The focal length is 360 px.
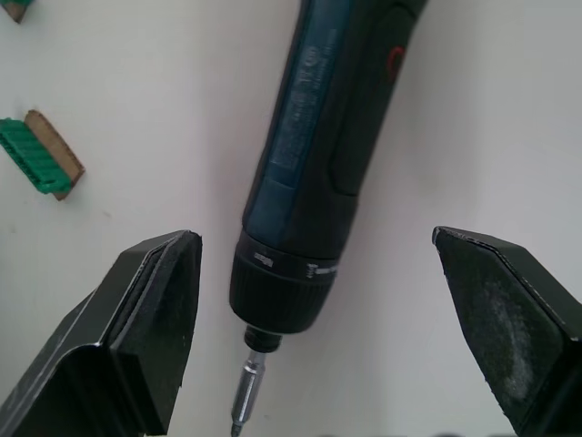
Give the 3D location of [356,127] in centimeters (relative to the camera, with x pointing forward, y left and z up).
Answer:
(11.7, -2.1, 2.9)

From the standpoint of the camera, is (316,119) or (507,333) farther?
(316,119)

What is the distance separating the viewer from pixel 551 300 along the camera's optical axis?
0.205 ft

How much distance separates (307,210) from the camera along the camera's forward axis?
123mm

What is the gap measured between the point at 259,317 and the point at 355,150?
0.070 m

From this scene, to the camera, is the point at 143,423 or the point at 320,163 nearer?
the point at 143,423

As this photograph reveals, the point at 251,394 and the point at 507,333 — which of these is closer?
the point at 507,333

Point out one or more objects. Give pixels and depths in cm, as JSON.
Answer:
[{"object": "electric screwdriver", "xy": [318, 155], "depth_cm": 11.8}]

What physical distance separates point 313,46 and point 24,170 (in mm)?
181

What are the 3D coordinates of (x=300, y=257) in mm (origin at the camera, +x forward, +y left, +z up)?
(126, -3, -15)

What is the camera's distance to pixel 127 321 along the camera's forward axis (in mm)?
61

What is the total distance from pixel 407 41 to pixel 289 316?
10.3 centimetres

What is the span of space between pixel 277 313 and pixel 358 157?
6.3 cm

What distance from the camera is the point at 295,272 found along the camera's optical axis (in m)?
0.127

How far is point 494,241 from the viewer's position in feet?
0.263

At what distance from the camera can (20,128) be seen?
0.667 feet

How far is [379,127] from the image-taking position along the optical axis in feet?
0.407

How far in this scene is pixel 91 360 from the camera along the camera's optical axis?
5.5 centimetres
